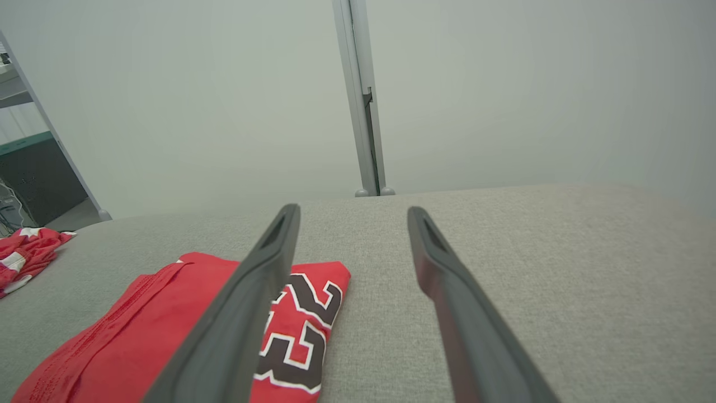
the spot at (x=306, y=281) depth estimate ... 9.0 in
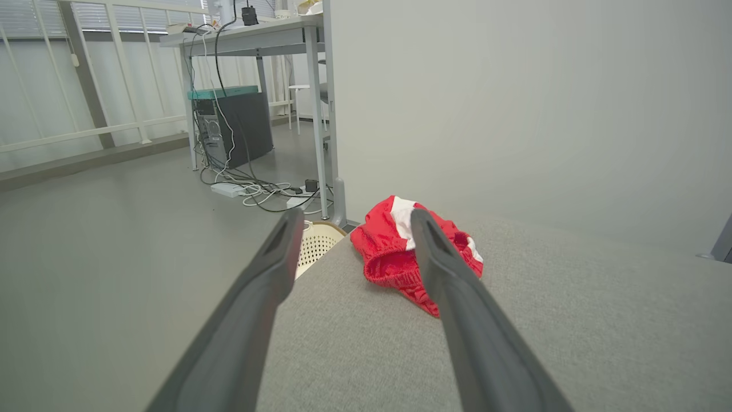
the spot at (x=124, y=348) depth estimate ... 27.6 in
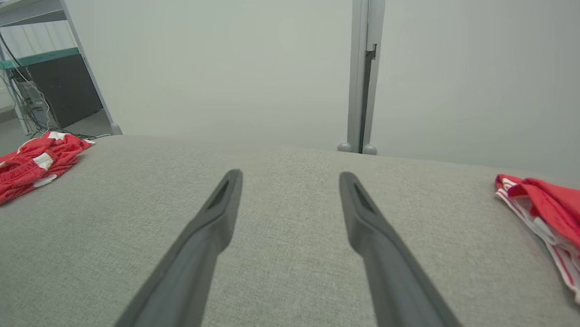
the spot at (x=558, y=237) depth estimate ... 8.1 in
